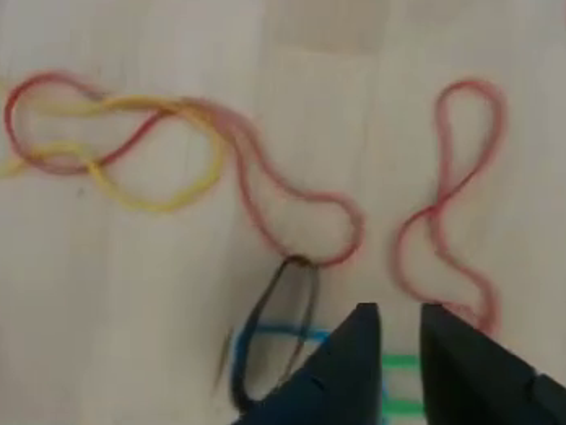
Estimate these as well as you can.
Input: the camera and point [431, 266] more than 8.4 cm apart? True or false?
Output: True.
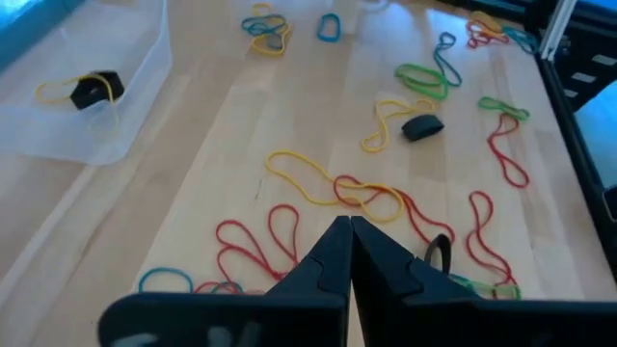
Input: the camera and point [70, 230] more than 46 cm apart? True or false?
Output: False.
